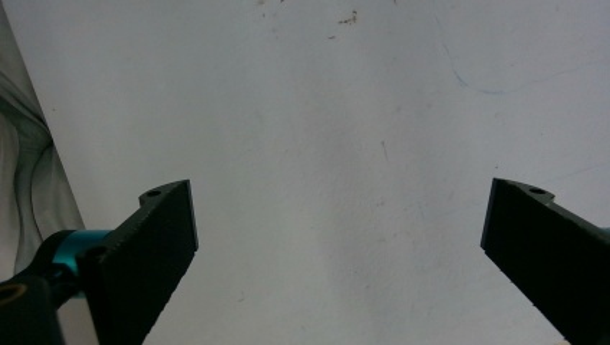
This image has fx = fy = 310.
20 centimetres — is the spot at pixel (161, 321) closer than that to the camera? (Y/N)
N

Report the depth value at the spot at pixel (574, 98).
22.2 centimetres

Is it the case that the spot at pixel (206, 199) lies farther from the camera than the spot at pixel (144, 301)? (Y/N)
Y

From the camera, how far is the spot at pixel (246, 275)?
23.8 centimetres

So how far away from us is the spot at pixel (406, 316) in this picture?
23.7 centimetres

